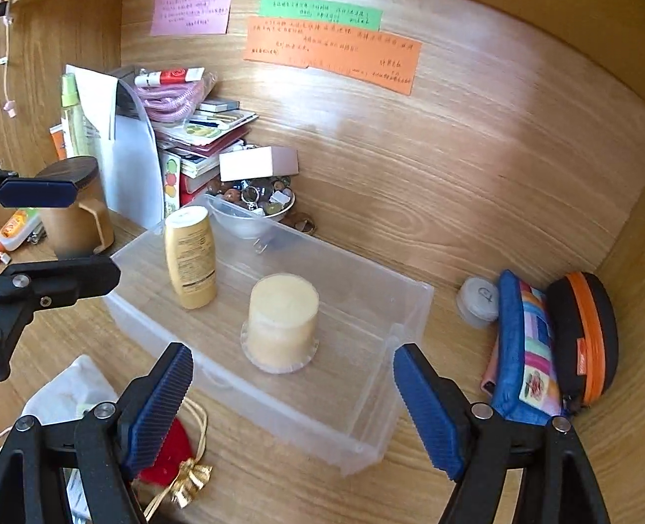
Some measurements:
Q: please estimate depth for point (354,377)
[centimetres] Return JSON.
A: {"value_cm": 26.8}
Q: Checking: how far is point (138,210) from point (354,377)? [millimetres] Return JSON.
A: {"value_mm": 342}
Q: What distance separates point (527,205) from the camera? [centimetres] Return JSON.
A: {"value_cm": 29.9}
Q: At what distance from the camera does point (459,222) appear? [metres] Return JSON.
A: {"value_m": 0.347}
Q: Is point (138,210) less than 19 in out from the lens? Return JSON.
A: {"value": true}
